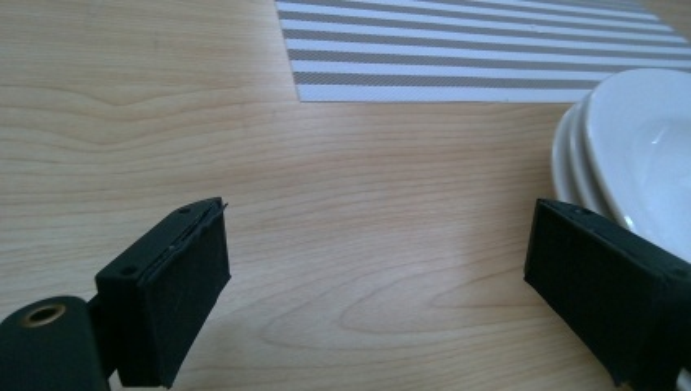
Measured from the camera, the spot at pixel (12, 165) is 13.7 centimetres away.
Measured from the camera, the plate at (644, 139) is 17.0 centimetres away.
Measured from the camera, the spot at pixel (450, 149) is 19.8 centimetres away.
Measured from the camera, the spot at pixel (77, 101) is 16.1 centimetres away.
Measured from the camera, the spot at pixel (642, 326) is 6.3 centimetres away.
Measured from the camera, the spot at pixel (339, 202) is 16.2 centimetres away.
